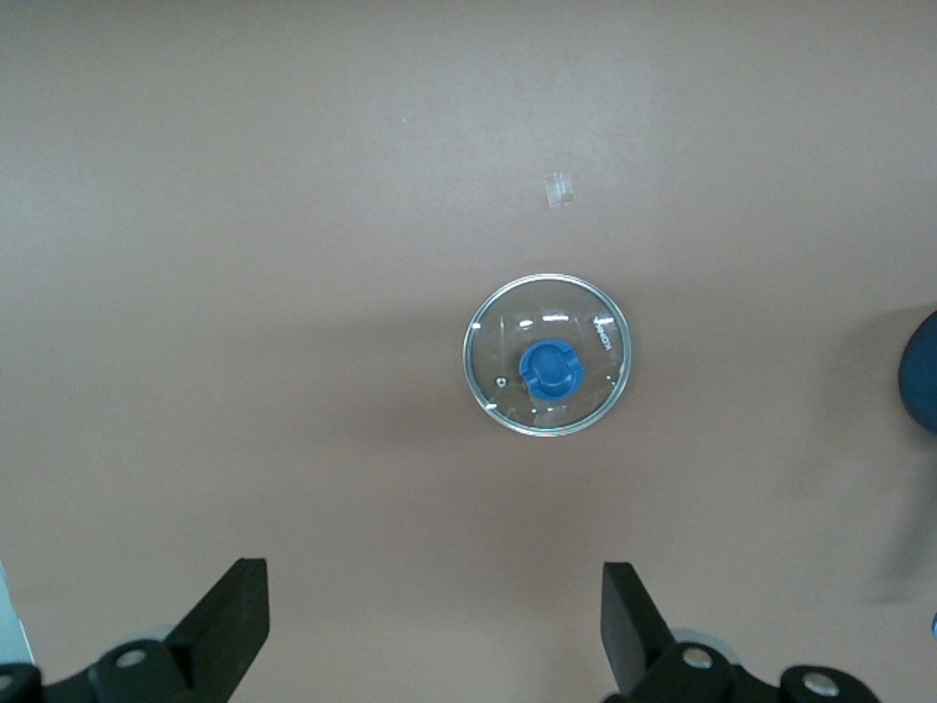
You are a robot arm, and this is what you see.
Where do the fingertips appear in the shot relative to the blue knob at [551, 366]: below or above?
Below.
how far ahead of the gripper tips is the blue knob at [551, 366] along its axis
377 mm.
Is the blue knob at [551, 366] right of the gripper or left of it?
Right.
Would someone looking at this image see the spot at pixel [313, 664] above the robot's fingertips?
No.
